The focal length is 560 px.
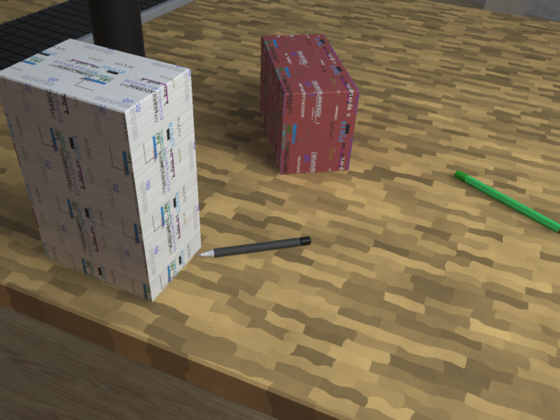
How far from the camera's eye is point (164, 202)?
1.207 ft

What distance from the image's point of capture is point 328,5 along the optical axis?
908 mm

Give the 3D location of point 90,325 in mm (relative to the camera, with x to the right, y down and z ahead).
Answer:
(-131, 80, 386)

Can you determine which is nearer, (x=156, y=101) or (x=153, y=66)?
(x=156, y=101)

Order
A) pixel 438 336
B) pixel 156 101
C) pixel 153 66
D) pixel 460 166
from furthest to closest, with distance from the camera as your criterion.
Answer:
pixel 460 166 → pixel 438 336 → pixel 153 66 → pixel 156 101

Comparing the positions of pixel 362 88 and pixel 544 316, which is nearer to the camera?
pixel 544 316

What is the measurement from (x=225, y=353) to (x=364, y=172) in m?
0.24

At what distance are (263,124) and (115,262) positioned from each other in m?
0.26

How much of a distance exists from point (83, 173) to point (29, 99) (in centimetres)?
5.2

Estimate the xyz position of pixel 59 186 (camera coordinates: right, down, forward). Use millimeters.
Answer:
(-144, -15, 365)

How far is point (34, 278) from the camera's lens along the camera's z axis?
0.41 meters

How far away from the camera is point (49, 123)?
33.3cm

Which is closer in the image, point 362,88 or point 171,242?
point 171,242

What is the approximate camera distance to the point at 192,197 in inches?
15.83

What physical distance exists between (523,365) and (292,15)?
0.66 m

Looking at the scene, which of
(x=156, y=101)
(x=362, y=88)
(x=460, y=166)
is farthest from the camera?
(x=362, y=88)

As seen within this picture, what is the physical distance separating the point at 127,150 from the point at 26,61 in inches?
3.77

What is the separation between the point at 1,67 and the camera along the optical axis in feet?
2.10

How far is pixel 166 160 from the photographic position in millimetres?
354

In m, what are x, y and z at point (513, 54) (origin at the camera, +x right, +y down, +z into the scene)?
(0.324, -0.215, 0.778)

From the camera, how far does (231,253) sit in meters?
0.43

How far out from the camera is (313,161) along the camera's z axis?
0.52 m

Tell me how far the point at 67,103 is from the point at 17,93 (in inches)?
1.54
